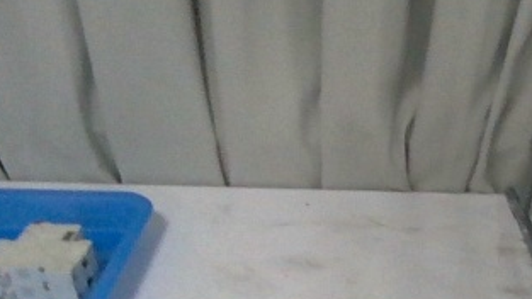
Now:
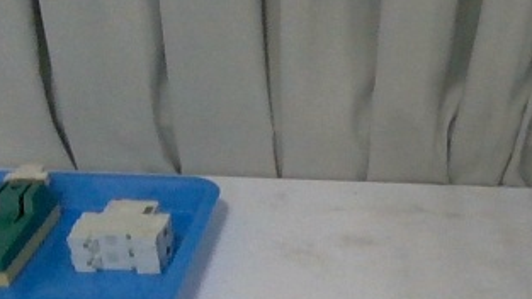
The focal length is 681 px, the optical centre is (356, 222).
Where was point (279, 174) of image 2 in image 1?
[226, 181]
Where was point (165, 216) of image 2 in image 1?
[86, 243]
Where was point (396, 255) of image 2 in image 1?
[343, 281]
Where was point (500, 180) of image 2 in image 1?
[466, 187]
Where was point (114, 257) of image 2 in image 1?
[29, 291]
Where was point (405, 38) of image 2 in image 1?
[352, 37]
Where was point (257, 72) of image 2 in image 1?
[191, 76]
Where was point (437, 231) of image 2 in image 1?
[391, 251]
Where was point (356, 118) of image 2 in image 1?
[304, 123]
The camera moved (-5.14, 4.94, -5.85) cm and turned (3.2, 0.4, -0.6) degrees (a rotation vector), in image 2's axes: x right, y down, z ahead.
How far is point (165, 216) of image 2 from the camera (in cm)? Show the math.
In image 1: (86, 243)
Lens distortion: small
With the camera's turn undone = (86, 243) rotated by (-3.2, -0.4, 0.6) degrees = (79, 278)
Disparity in x = 79 - 165 = -86 px
Pixels from centre = 79 - 356 = -277 px
Depth = (focal length * move right - pixels from centre * move ahead) / disparity = (681 * (-5.14) - (-277) * (-5.85)) / (-86) = (-3500.34 - 1620.45) / (-86) = -5120.79 / (-86) = 59.5 cm
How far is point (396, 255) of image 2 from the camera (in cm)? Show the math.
In image 1: (343, 281)
Lens distortion: small
With the camera's turn undone = (343, 281) rotated by (-3.2, -0.4, 0.6) degrees = (337, 319)
Disparity in y = 319 - 255 = 64 px
Pixels from centre = 319 - 222 = 97 px
Depth = (focal length * move down - pixels from centre * move ahead) / disparity = (681 * 4.94 - 97 * (-5.85)) / 64 = (3364.14 - (-567.45)) / 64 = 3931.59 / 64 = 61.4 cm
